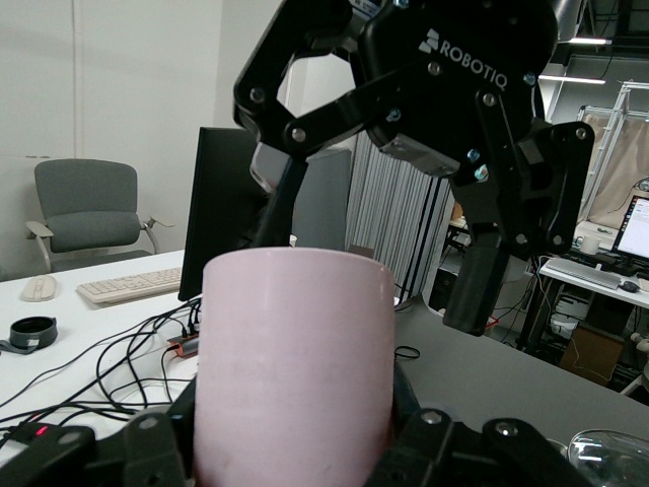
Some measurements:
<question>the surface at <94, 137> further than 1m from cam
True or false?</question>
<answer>true</answer>
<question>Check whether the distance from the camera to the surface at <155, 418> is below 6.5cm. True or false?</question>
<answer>false</answer>
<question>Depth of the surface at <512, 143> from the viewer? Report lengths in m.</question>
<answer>0.178m</answer>
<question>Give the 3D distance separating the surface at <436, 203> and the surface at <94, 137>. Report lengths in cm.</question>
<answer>181.4cm</answer>
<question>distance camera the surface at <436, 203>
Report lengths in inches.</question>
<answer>44.9in</answer>
